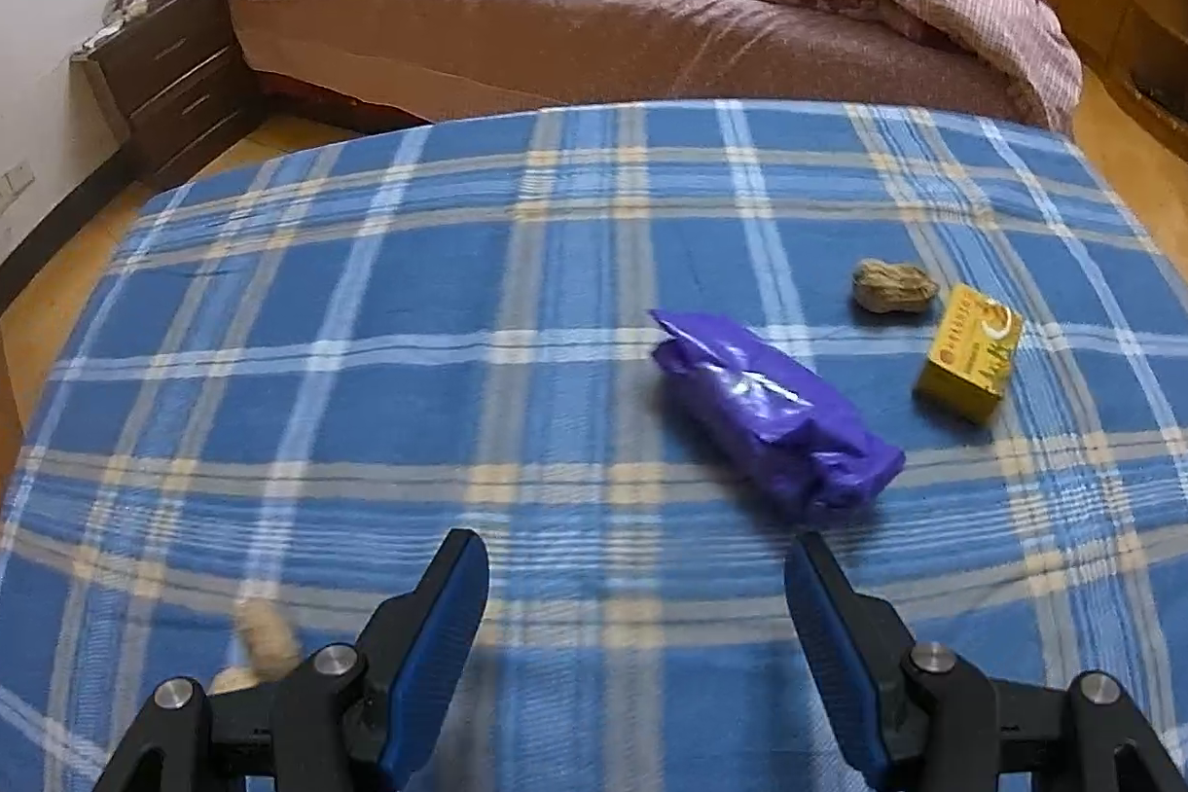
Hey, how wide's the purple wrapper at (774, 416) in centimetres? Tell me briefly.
Looks like 3.1 cm.

